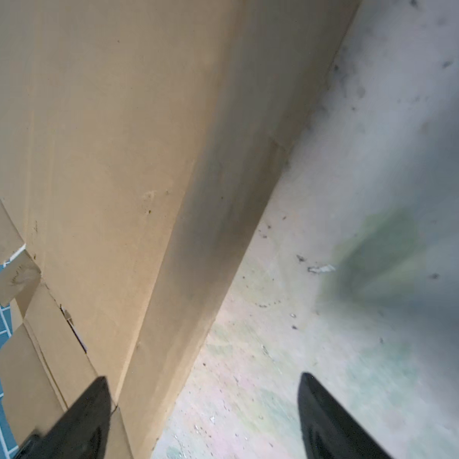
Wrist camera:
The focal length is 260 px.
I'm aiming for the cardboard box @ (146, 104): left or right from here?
Going by the photo, left.

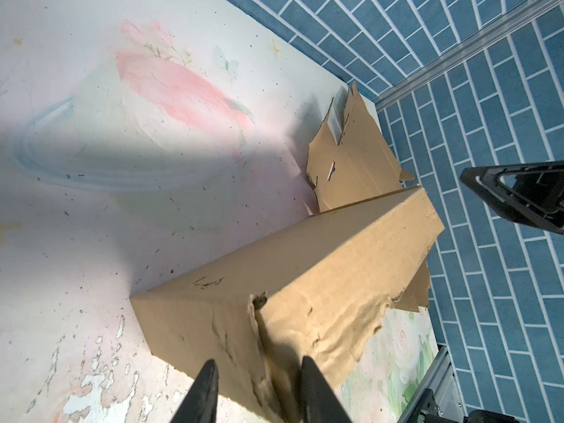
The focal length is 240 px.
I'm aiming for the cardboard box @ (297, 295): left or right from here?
Going by the photo, right.

